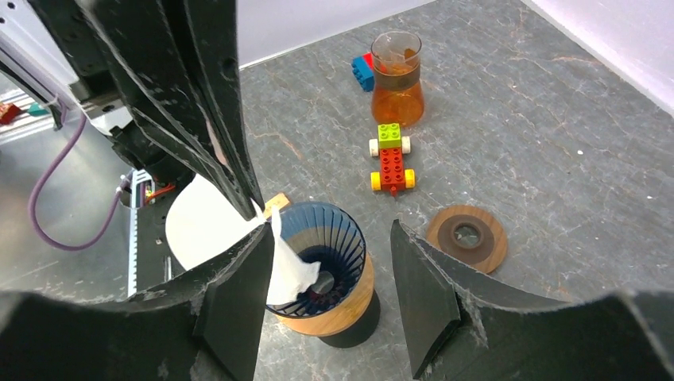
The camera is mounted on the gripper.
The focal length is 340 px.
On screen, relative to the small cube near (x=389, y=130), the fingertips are lower.
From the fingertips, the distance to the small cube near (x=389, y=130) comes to 388 millimeters.
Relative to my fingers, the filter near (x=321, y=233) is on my left.
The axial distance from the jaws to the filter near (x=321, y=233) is 79 millimeters.
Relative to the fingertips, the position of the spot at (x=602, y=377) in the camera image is lower.
